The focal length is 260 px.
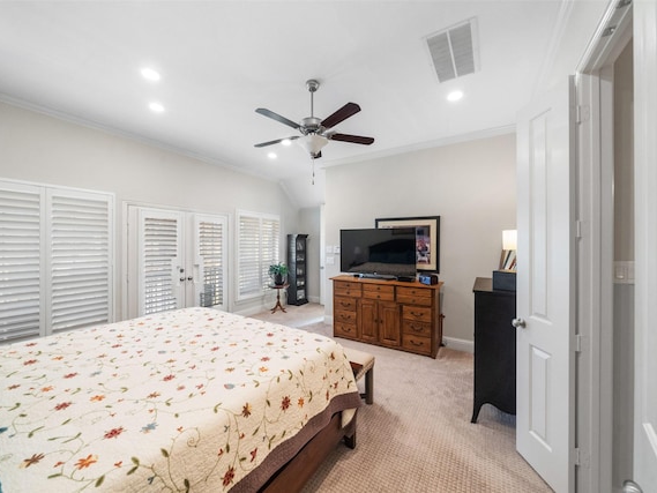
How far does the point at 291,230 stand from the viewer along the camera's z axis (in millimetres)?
6071

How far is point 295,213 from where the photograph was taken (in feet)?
20.3

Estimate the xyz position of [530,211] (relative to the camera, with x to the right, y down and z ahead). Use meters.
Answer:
(1.23, -0.21, 1.61)

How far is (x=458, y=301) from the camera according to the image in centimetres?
349

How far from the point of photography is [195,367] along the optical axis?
138 centimetres

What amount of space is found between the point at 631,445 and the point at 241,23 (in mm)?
3145

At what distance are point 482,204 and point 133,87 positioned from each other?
395cm

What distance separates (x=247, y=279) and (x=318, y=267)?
5.78 ft

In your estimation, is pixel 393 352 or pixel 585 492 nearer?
pixel 585 492

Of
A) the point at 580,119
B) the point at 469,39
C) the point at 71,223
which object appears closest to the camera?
the point at 580,119

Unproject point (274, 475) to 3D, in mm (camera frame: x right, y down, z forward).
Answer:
(-254, 1060, 1209)

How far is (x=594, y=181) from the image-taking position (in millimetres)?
1274

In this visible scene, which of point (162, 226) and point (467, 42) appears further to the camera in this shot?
point (162, 226)

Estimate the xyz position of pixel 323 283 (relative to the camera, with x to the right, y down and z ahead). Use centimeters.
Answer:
(-11, 81, 573)

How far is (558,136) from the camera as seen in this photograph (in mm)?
1383

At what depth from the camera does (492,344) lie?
1921 mm

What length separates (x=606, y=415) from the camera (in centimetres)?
128

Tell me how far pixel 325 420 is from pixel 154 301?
10.5 ft

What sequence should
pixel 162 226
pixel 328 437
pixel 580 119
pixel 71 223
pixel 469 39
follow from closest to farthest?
pixel 580 119
pixel 328 437
pixel 469 39
pixel 71 223
pixel 162 226

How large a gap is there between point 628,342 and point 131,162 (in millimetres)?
4744

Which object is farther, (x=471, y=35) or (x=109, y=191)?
(x=109, y=191)

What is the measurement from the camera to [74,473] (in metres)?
0.73

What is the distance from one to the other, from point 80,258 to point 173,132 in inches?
71.7
